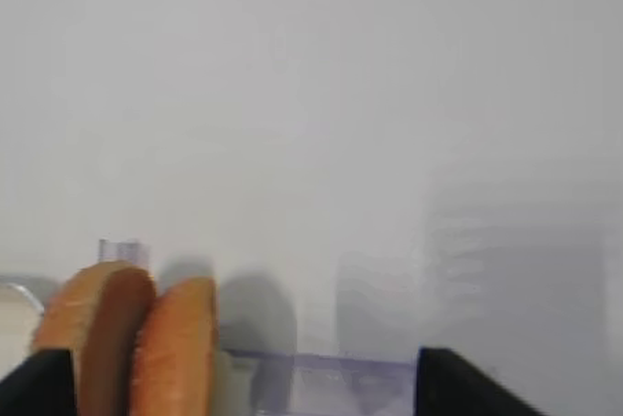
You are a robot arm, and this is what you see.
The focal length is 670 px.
<question>my fingertips and the bun at <173, 365>, less than 5 cm apart?
A: No
B: Yes</question>
<answer>A</answer>
